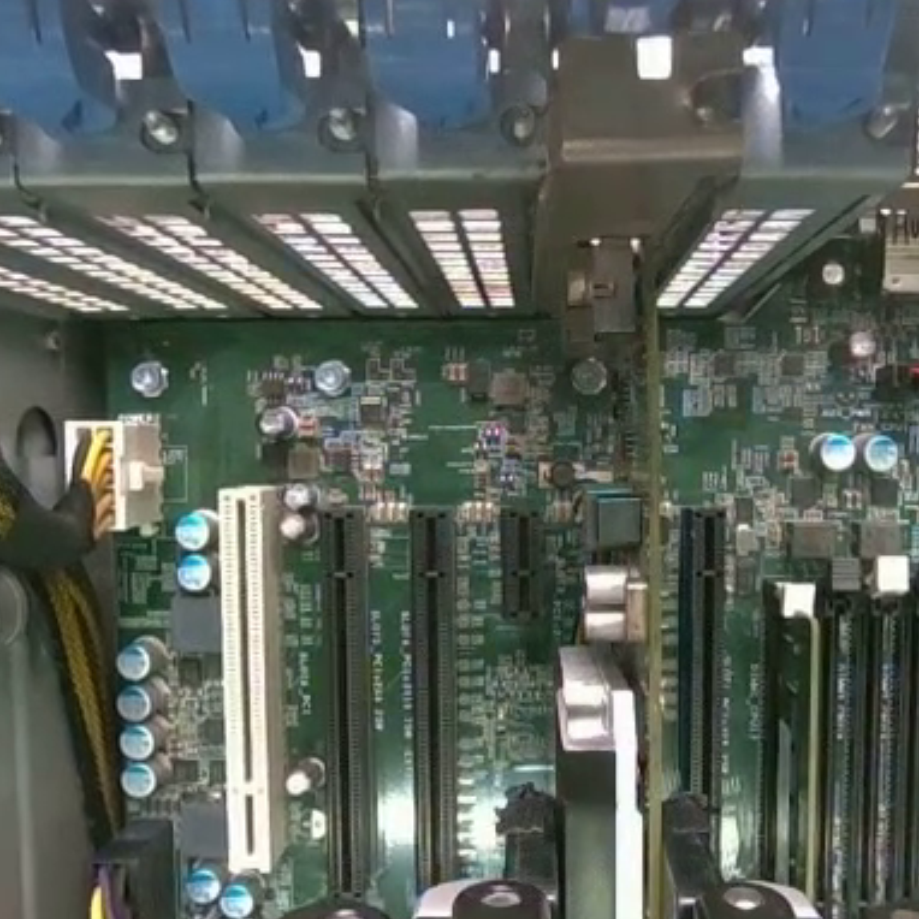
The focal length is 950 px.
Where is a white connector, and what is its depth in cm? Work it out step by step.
Pixel: (246, 508)
Opposite edges: (249, 486), (258, 869)
Size in the image = sqrt((258 - 249)**2 + (869 - 486)**2) = 383 px
True size ~ 8.5 cm
Depth = focal length * true size / size in the image = 950 * 8.5 / 383 = 21.1 cm
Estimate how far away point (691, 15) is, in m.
0.104
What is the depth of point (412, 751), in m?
0.223
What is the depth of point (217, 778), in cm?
22.2
